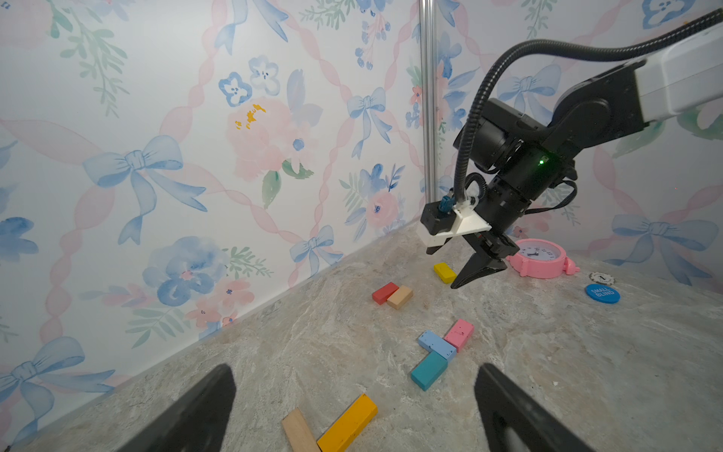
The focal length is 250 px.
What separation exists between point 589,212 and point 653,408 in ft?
1.39

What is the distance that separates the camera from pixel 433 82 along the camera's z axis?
2.674ft

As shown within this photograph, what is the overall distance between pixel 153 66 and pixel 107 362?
1.758 feet

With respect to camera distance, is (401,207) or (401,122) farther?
(401,207)

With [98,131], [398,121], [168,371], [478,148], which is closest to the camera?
[478,148]

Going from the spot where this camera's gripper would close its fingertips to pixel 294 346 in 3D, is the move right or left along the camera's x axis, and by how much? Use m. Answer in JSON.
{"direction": "left", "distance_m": 0.126}

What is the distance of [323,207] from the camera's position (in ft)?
2.38

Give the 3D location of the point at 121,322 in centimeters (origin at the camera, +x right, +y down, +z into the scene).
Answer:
(-46.4, 17.1, 49.8)

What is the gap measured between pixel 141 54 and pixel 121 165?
0.18m

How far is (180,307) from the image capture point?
55.5 centimetres

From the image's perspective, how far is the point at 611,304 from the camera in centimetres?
47.8

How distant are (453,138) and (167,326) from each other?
924mm

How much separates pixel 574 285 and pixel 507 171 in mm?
387

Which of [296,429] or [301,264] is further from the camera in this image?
[301,264]

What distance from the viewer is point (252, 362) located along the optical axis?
0.49m

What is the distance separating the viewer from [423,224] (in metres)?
0.33

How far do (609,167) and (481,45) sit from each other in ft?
1.38

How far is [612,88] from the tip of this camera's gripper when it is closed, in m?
0.34

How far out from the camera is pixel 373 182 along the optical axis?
819 mm

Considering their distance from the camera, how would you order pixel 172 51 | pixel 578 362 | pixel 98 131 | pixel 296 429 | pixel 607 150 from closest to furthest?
pixel 296 429 < pixel 578 362 < pixel 98 131 < pixel 172 51 < pixel 607 150

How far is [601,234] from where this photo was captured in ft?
2.00

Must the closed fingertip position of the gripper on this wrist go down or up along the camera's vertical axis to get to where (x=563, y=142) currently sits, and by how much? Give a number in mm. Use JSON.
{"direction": "up", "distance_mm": 140}

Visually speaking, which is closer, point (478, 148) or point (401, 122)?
point (478, 148)

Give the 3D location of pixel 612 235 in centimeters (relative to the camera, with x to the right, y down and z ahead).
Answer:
(60.3, 1.2, 59.5)

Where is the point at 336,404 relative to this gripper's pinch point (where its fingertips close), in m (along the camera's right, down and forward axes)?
(-0.032, 0.208, 0.304)

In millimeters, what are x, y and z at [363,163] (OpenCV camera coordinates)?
(20, -192, 776)

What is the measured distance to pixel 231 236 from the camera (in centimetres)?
59.0
